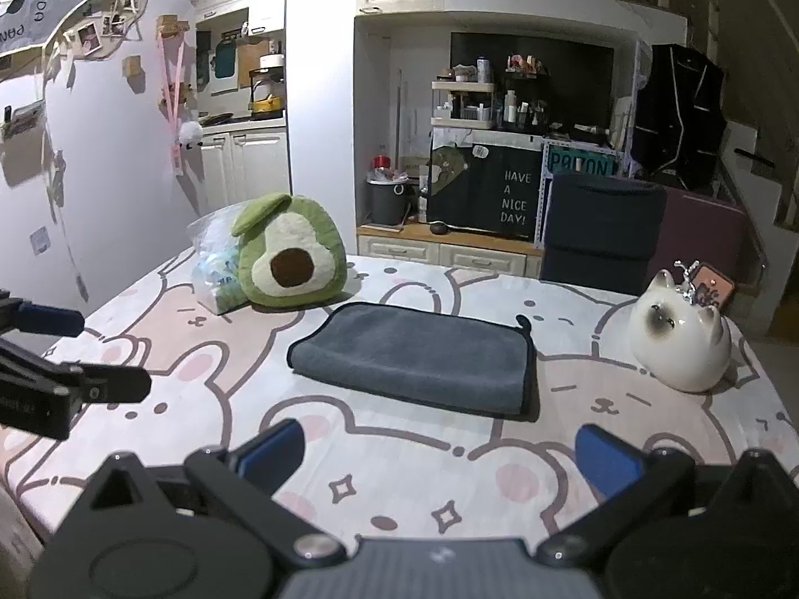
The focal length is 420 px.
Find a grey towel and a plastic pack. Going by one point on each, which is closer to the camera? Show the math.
Grey towel: at (465, 364), depth ~ 52.4 cm
Plastic pack: at (214, 278), depth ~ 59.9 cm
Comparison: 52.4 < 59.9
Closer: grey towel
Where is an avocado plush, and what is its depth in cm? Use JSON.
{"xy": [292, 249], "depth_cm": 61.3}
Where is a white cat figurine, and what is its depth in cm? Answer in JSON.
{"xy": [681, 341], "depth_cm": 47.9}
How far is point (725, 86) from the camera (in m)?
1.471
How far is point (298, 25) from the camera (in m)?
1.777
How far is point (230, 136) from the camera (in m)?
2.248
